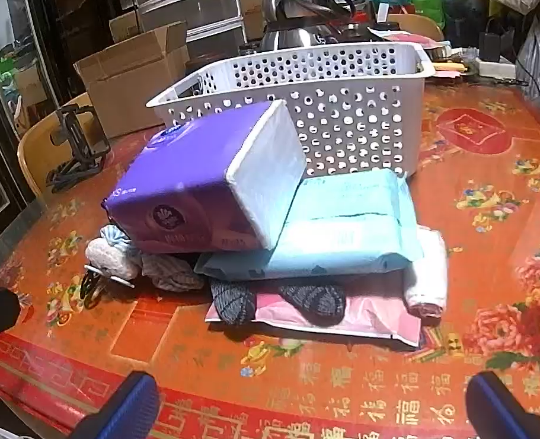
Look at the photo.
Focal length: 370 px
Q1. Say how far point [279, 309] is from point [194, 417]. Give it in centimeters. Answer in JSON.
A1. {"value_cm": 9.4}

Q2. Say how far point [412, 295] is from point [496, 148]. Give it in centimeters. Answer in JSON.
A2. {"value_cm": 30.8}

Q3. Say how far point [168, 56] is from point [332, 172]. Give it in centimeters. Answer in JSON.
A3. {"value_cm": 45.5}

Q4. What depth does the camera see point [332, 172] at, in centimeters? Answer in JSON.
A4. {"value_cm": 37.3}

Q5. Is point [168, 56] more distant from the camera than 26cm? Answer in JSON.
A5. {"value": true}

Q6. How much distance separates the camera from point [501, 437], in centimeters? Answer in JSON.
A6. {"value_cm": 6.7}

